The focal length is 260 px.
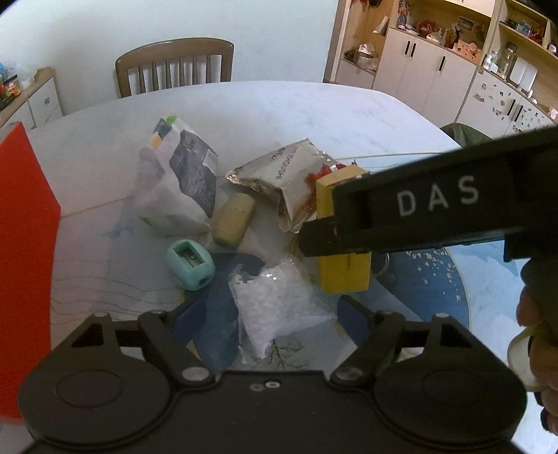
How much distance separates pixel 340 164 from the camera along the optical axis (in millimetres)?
199

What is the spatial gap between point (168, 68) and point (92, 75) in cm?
30.2

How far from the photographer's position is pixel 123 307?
14.7 cm

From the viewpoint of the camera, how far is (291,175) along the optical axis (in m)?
0.203

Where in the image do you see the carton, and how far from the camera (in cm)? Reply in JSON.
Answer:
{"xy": [344, 276], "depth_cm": 15.8}

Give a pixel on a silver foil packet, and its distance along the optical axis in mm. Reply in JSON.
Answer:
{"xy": [289, 178], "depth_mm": 202}

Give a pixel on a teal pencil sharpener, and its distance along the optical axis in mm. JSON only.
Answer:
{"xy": [190, 265], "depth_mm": 158}

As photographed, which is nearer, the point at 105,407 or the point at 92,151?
the point at 105,407

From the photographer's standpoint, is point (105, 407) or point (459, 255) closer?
point (105, 407)

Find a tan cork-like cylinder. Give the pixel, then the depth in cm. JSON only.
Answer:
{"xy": [234, 218], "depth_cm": 18.9}

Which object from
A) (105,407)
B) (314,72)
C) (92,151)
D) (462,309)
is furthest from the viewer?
(314,72)

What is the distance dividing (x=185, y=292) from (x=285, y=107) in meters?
0.311

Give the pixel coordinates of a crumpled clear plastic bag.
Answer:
(279, 304)

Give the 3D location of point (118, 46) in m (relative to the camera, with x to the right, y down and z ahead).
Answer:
(-0.558, -0.664, 0.587)

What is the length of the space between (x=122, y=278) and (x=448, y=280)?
0.266 m

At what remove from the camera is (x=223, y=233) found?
182mm

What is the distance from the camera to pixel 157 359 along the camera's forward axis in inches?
2.69

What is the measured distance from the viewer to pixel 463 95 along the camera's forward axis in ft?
3.962

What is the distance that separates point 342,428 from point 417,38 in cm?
222.3

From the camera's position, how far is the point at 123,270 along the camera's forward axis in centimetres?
16.4

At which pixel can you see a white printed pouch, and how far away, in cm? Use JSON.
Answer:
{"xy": [178, 185], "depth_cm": 16.4}

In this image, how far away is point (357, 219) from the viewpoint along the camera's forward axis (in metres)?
0.097

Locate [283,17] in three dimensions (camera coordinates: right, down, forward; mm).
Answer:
(13, -867, 751)
